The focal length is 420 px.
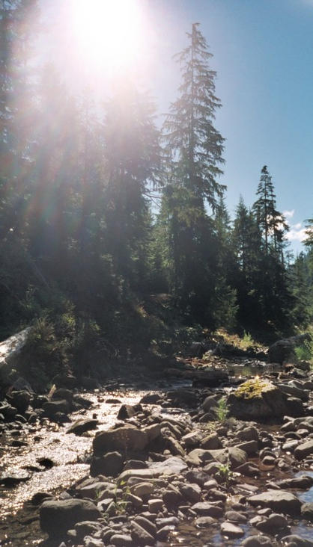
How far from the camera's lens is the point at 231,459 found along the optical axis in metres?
6.16

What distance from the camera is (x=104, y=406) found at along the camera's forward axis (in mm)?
10383

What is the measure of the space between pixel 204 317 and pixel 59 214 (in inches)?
432

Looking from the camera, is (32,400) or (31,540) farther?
(32,400)

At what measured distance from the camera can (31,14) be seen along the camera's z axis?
2208 cm

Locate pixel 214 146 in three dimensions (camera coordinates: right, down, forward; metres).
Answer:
(4.15, -9.14, 29.81)

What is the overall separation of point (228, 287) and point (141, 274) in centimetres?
616

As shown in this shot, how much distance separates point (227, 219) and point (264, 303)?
22.0 m

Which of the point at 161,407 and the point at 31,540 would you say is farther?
the point at 161,407

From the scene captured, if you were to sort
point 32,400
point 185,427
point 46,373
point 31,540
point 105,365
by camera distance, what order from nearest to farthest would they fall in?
point 31,540 < point 185,427 < point 32,400 < point 46,373 < point 105,365

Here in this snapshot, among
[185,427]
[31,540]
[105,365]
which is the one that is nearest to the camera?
[31,540]

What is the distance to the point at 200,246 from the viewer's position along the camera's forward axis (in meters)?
27.6

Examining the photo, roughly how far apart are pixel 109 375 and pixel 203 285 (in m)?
12.8

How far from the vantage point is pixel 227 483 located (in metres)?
5.44

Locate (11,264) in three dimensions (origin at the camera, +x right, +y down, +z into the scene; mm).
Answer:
(-6256, -404, 17984)

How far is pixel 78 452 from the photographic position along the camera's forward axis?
673 centimetres

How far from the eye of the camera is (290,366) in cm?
1683

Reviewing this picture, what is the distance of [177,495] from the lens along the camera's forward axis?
4891mm

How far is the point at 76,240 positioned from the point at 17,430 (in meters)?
16.3

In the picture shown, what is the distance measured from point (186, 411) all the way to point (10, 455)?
4.64m

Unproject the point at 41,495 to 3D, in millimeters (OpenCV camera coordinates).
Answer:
(-1371, 2657, 4969)

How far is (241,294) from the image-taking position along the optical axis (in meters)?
35.8

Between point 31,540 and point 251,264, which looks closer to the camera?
point 31,540
